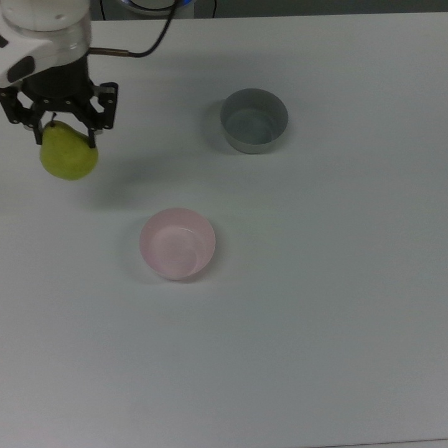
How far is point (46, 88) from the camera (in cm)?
61.4
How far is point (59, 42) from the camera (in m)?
0.553
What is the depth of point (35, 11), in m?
0.520
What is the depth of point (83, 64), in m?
0.613
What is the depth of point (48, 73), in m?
0.594
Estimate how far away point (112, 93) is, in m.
0.667
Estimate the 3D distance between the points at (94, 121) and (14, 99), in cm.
10.0
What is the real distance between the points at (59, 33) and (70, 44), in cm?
2.0
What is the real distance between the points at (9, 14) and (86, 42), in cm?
8.1
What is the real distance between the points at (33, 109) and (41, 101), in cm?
3.2
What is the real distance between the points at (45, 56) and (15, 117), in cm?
15.9
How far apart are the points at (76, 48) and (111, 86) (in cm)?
10.1
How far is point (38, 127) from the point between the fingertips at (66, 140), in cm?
4.3
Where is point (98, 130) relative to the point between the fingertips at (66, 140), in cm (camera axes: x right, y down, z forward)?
4.7, -0.8, -2.7
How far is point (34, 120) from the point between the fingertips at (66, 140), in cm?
6.3
